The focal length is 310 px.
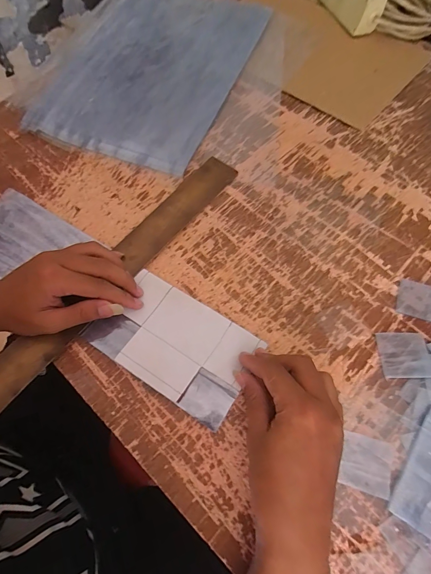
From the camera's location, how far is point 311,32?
23.05 inches

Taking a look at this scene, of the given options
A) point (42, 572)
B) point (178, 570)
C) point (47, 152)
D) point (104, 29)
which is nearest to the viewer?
point (42, 572)

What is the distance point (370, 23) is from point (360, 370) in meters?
0.568

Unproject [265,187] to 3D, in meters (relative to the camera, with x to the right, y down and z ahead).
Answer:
(0.063, -0.128, 0.430)

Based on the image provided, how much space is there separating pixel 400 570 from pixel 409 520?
0.039 metres

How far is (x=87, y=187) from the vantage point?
1.390 feet

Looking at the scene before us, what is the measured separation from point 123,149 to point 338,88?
33.6 cm

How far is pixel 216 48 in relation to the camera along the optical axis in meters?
0.527

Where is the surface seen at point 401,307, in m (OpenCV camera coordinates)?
(0.204, 0.025, 0.361)

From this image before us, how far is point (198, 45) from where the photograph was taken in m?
0.530

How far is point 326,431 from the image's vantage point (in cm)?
22.9

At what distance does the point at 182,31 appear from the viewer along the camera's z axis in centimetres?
55.0

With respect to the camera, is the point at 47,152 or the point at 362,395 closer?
the point at 362,395

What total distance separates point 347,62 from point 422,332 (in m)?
0.440

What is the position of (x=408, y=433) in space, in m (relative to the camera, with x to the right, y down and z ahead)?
(0.181, 0.141, 0.299)

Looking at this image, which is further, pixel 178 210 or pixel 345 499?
pixel 178 210

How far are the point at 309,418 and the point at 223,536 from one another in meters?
0.141

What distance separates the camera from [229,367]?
0.317 metres

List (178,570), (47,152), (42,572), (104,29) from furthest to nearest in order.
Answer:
(104,29) → (47,152) → (178,570) → (42,572)

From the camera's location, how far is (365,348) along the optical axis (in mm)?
338

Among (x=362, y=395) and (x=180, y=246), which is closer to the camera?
(x=362, y=395)

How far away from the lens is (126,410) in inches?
11.92

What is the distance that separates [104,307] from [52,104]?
365mm
